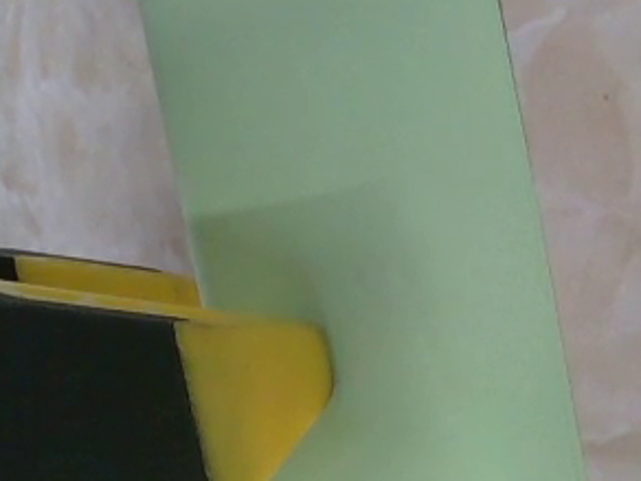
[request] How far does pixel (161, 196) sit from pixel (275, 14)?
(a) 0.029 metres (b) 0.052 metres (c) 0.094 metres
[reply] (c)
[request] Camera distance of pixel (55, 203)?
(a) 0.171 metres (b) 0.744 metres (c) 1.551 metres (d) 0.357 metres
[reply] (d)
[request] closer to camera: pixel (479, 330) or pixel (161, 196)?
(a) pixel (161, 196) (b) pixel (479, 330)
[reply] (b)
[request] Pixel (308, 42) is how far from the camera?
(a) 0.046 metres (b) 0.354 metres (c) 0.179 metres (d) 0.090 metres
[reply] (c)
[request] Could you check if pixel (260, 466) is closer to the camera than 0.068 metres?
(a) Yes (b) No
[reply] (b)
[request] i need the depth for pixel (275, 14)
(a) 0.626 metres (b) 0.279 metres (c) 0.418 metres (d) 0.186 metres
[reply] (d)
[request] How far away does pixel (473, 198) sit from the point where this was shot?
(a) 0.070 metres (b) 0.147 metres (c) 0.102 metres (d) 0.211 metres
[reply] (b)
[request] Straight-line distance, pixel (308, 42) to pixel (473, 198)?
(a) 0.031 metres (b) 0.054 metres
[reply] (b)
